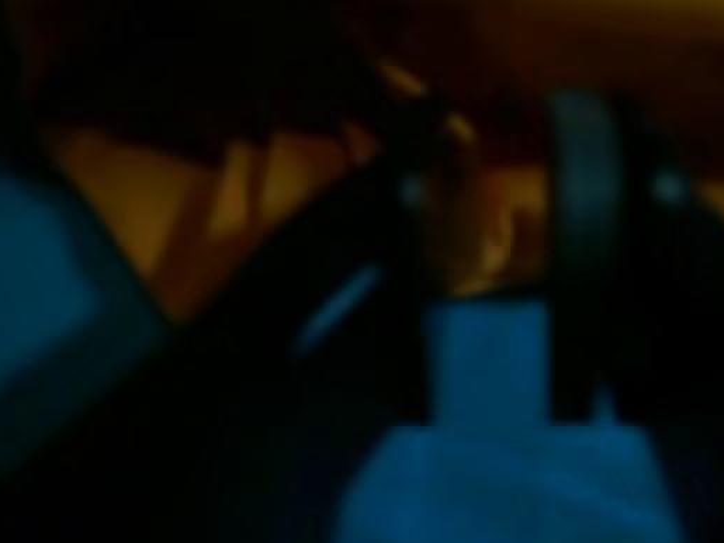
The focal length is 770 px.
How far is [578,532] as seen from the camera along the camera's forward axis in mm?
145

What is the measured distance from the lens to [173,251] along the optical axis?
14.5cm

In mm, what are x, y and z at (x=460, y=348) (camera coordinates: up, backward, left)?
(-14, -144, -19)

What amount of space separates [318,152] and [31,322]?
0.193 feet

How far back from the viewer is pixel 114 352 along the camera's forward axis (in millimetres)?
149

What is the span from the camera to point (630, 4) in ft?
0.311

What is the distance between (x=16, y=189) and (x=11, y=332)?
2.5 cm

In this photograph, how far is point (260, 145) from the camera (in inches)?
5.50

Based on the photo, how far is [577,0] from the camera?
0.096 meters

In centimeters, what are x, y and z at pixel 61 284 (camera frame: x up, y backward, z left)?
(-0.2, -14.9, 5.1)

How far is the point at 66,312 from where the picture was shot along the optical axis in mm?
149

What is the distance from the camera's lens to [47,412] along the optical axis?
0.497 ft

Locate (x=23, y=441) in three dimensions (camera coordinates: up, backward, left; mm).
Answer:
(-29, -153, 58)

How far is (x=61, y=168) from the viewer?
0.479 ft
